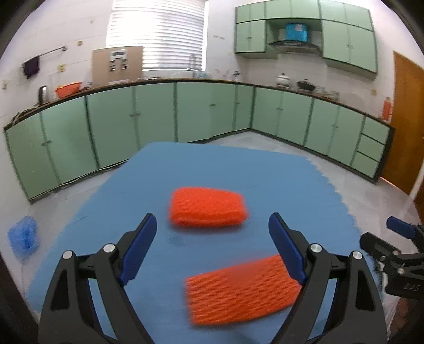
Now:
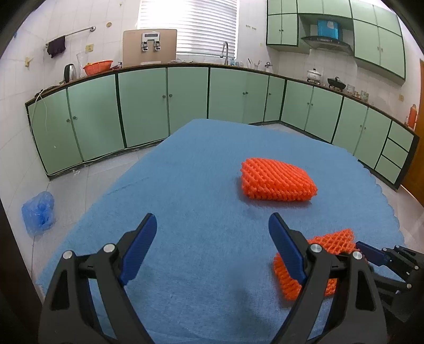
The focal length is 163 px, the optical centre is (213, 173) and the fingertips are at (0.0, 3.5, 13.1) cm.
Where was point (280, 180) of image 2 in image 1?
[203, 210]
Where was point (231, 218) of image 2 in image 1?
[157, 246]
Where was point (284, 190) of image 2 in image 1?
[207, 219]
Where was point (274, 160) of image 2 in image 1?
[203, 189]
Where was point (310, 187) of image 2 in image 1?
[236, 213]
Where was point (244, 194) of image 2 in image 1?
[174, 222]
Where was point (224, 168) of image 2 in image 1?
[161, 197]
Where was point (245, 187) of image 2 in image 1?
[172, 217]
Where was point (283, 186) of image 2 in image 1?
[206, 216]
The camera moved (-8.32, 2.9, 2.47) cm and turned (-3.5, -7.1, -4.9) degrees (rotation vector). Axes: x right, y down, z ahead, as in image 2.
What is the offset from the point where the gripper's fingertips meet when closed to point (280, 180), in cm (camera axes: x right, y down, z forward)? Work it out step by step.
Match in image 1: (203, 210)
Lens distortion: too large to triangulate
Estimated depth ~ 21.3 cm
Right of the camera ~ 9.2 cm
Down from the camera ~ 0.9 cm
Offset = (right, down, depth) - fingertips = (9.2, 0.9, 21.3) - (0.0, 3.5, 13.1) = (9.2, -2.6, 8.2) cm
Between the fingers? no
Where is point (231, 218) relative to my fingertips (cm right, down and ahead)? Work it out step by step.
Match in image 1: (157, 246)
Lens distortion: too large to triangulate
Estimated depth ~ 20.0 cm
Right of the camera ~ 2.2 cm
Down from the camera ~ 5.7 cm
Offset = (right, down, depth) - fingertips = (2.2, 5.7, 20.0) - (0.0, 3.5, 13.1) = (2.2, 2.2, 6.9) cm
Between the fingers? no
